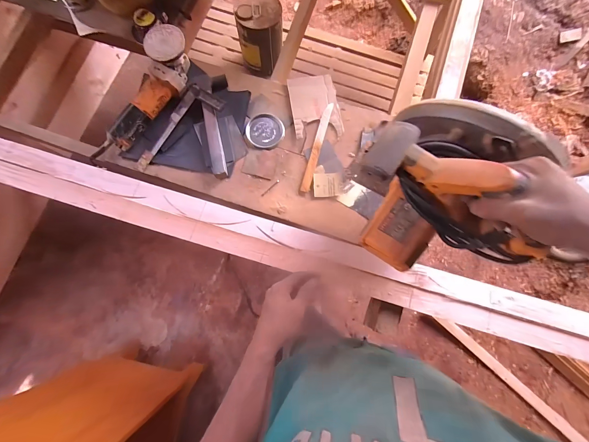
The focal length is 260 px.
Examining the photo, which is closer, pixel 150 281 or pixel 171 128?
pixel 171 128

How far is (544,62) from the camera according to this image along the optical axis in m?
1.379

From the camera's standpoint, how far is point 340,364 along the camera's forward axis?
14.83 inches

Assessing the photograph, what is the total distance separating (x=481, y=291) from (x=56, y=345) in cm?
197.9

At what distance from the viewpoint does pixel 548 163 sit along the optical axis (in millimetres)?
257

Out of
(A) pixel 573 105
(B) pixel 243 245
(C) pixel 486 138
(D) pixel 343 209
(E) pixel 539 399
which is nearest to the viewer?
(C) pixel 486 138

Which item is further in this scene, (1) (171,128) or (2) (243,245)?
(1) (171,128)

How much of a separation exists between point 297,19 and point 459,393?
3.034ft

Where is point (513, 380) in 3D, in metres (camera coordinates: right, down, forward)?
(0.993, 0.722, 1.180)

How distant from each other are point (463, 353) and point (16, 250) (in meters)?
2.677

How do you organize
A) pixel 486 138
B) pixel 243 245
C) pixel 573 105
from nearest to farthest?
1. pixel 486 138
2. pixel 243 245
3. pixel 573 105

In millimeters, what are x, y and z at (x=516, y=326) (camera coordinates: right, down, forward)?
(438, 208, 513)

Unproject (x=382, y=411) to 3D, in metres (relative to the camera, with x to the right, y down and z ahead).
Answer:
(0.091, 0.197, 0.269)

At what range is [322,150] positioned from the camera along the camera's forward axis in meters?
0.645

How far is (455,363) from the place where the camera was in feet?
4.066

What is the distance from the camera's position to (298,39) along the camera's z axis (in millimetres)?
769

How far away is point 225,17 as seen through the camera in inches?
43.52

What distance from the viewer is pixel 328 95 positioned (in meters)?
0.682

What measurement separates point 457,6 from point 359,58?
0.452 meters

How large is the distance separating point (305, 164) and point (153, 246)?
1078mm

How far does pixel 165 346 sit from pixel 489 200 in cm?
152.7

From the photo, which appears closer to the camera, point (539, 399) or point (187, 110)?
point (187, 110)

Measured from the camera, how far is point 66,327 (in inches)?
56.68
